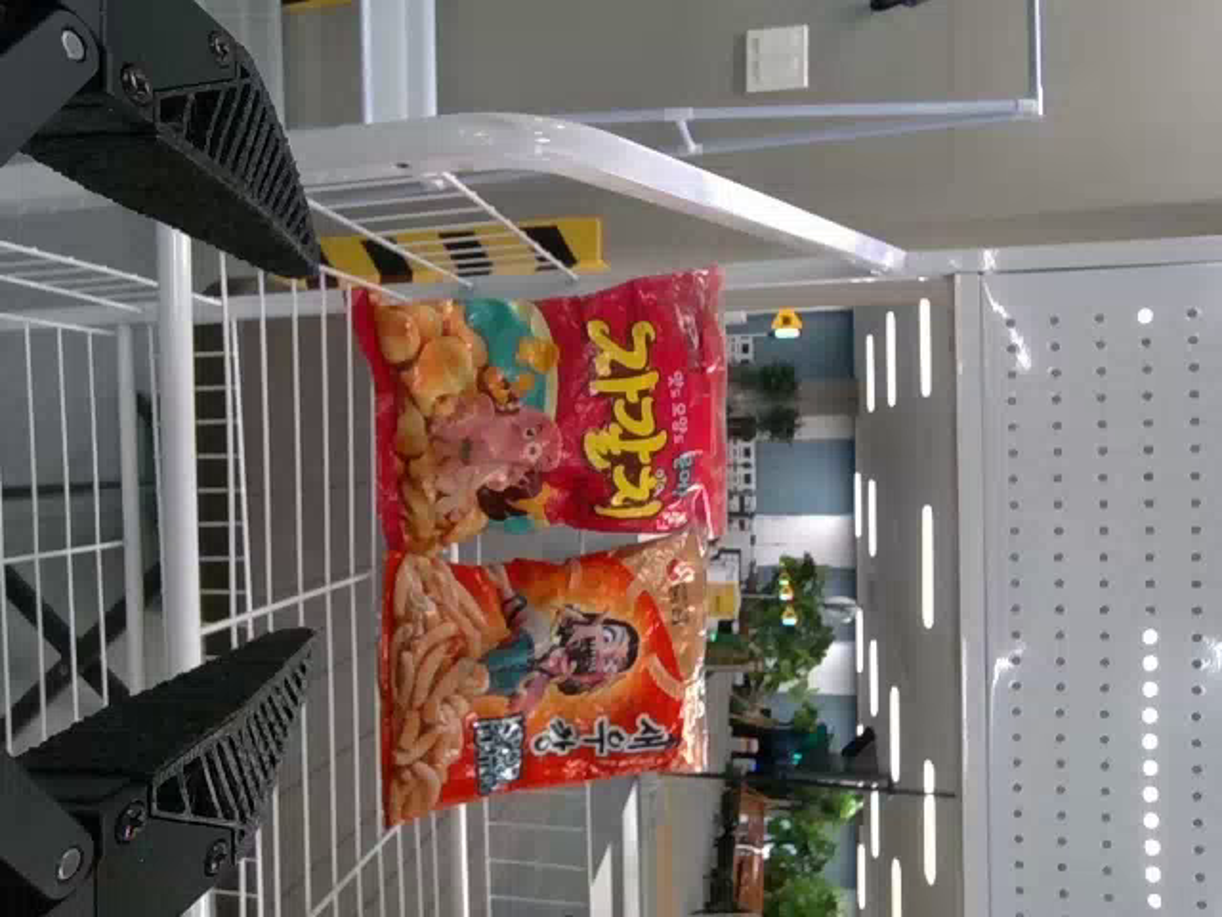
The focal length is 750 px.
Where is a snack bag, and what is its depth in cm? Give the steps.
Pixel: (531, 673)
Endpoints: (381, 689), (701, 666)
Apparent span = √((701 − 381)² + (689 − 666)²) = 321 px
Actual span ≈ 20.0 cm
Depth = focal length × actual span ÷ apparent span = 750 × 20.0 ÷ 321 = 46.7 cm
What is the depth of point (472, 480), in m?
0.443
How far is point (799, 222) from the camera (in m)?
0.378
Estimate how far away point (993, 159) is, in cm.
137.3
